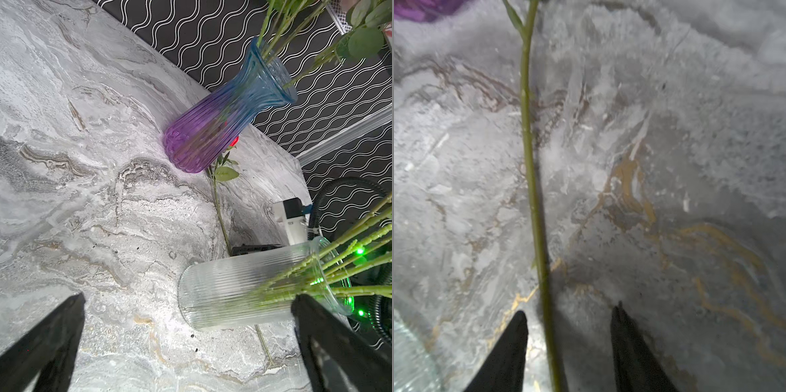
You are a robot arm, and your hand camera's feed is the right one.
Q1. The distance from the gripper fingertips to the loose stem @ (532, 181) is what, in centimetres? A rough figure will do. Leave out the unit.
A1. 6

